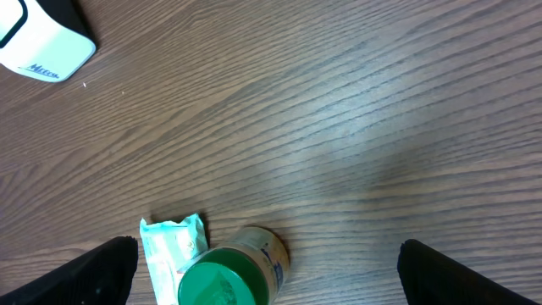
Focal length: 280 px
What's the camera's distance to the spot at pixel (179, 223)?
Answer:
Roughly 277 millimeters.
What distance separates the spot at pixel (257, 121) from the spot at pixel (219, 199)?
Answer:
It's about 90 millimeters.
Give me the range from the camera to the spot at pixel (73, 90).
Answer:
The spot at pixel (73, 90) sits about 351 millimeters away.
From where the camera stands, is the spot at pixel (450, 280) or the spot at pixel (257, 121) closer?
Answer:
It looks like the spot at pixel (450, 280) is nearer.
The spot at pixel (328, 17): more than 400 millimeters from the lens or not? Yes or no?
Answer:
no
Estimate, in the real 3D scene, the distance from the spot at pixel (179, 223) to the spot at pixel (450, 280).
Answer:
approx 252 millimeters
